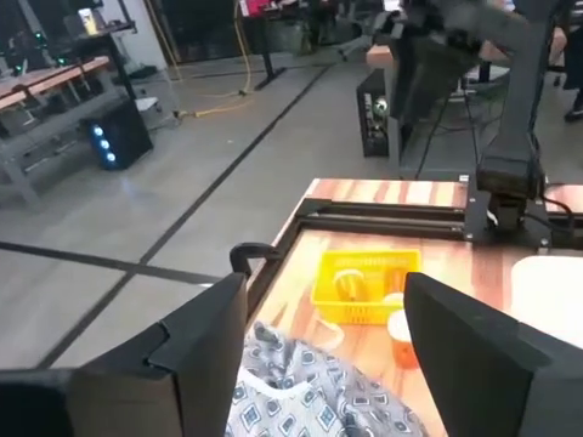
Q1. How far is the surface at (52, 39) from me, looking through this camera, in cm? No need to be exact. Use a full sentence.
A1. The surface at (52, 39) is at a depth of 381 cm.

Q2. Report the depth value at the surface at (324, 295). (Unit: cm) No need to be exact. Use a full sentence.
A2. The surface at (324, 295) sits 59 cm from the camera.

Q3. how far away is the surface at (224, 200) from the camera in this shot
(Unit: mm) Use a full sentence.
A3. The distance between the lens and the surface at (224, 200) is 2772 mm.

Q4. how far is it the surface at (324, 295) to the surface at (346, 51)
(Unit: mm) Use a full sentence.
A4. A string stretched from the surface at (324, 295) to the surface at (346, 51) would measure 5351 mm.

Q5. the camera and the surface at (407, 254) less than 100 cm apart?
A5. Yes.

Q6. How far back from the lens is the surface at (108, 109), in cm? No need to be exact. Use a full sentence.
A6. The depth of the surface at (108, 109) is 349 cm.

